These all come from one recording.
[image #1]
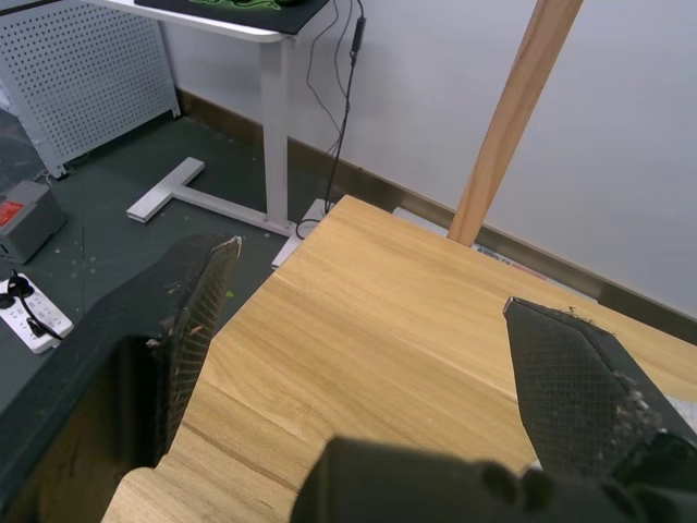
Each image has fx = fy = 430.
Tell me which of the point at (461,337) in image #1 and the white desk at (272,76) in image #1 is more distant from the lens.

The white desk at (272,76) in image #1

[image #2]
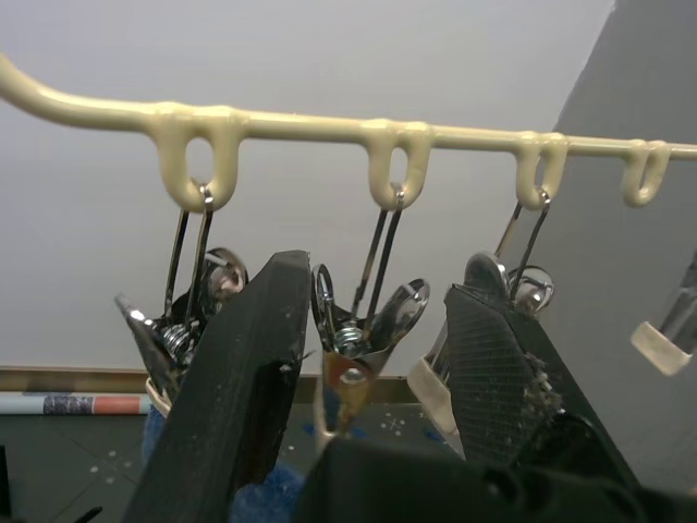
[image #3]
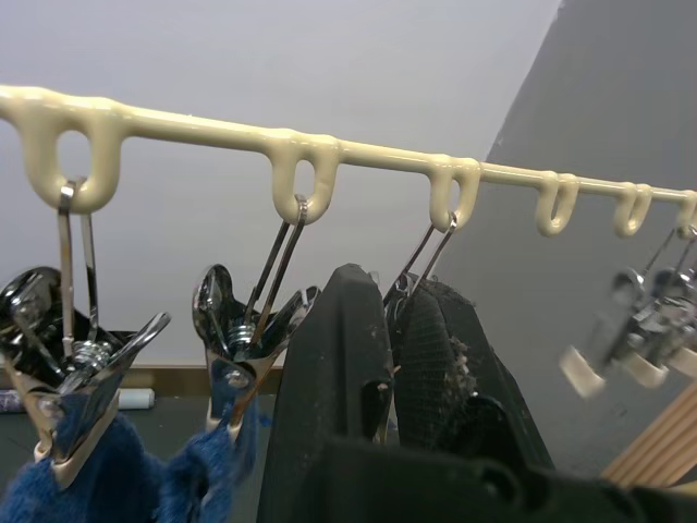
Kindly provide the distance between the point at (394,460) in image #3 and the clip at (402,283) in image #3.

2.0 in

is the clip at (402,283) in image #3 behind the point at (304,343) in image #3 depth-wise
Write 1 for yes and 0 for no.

1

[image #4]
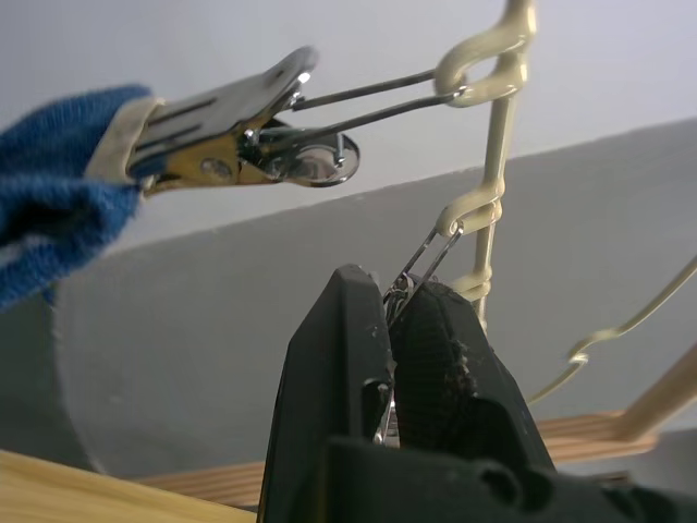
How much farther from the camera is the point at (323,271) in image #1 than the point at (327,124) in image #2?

8.0 in

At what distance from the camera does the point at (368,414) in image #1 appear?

9.5 in

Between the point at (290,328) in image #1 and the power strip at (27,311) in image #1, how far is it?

46.9 in

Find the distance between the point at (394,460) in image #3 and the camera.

1.9 in

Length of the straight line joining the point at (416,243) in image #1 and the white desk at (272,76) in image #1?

28.1 in

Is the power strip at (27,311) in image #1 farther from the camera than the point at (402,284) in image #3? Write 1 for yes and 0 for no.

1

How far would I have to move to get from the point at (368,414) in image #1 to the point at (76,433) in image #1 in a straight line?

7.8 in

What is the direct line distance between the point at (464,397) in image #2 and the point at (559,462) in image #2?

0.9 in

